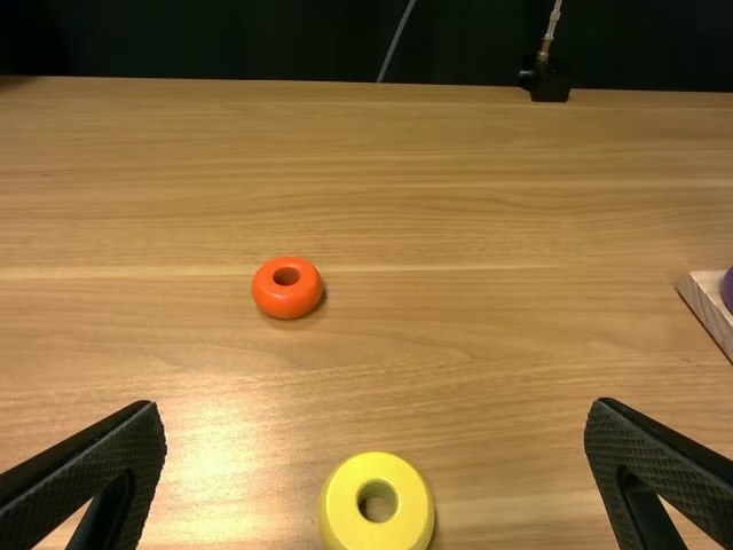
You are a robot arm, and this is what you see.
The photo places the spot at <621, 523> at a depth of 7.2 cm.
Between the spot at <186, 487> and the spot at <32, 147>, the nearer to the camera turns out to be the spot at <186, 487>.
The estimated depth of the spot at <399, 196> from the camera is 38.2 cm.
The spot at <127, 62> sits 55.0 cm from the camera.
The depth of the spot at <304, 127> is 46.8 cm.
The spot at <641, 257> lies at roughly 33.8 cm from the camera.
